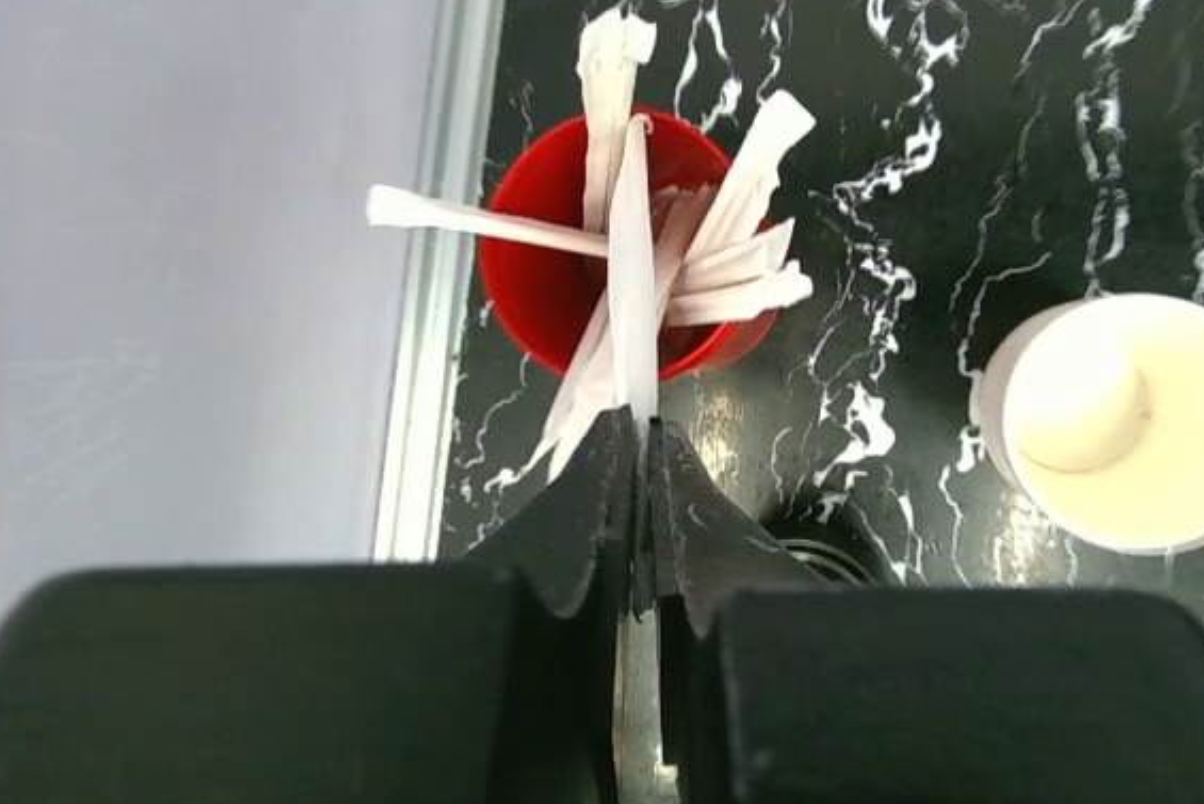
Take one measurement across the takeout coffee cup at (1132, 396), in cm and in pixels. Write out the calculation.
True span ≈ 8.9 cm
Endpoints: (1132, 295), (1132, 553)
Span in pixels = 553 - 295 = 258 px
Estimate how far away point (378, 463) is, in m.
0.555
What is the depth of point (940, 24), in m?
0.432
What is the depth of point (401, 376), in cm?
54.9
